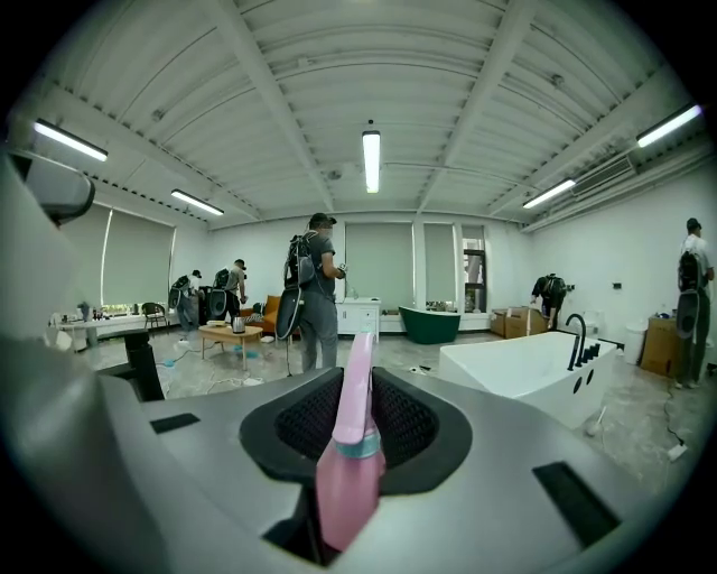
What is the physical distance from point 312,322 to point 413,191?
306.7 cm

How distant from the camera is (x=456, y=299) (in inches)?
144.17

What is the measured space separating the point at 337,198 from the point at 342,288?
193.2 centimetres

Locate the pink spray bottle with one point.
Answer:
(353,431)

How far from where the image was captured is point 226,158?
1.743 m

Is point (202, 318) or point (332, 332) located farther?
point (202, 318)

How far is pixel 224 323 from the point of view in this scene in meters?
2.127

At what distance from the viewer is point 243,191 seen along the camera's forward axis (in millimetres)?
2663

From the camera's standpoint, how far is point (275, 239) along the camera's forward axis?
12.495 ft

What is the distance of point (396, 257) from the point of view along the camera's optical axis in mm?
3768

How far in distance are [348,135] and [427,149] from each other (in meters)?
1.075

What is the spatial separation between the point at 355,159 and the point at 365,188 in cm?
83.5

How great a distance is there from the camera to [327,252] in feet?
4.403

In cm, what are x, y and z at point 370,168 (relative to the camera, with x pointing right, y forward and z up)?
(15.4, 190.9, 149.7)

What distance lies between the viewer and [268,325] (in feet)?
9.972

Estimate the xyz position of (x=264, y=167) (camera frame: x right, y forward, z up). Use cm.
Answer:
(-146.3, 213.8, 185.5)

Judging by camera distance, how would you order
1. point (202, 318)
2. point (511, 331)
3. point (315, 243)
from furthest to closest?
point (202, 318) → point (511, 331) → point (315, 243)
